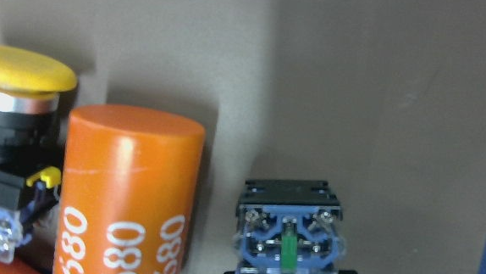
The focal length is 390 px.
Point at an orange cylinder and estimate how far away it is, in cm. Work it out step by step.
Location: (125, 229)
Endpoints: (57, 221), (185, 237)
Size in the image = √((185 - 57)² + (237 - 221)²) = 129 px
Actual size ≈ 4.4 cm
Depth = focal length · actual size / size in the image = 390 · 4.4 / 129 = 13.3 cm
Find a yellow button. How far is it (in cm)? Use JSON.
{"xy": [19, 85], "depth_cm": 13.1}
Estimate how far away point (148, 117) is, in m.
0.147
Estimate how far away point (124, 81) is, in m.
0.162
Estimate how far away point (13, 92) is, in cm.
13.2
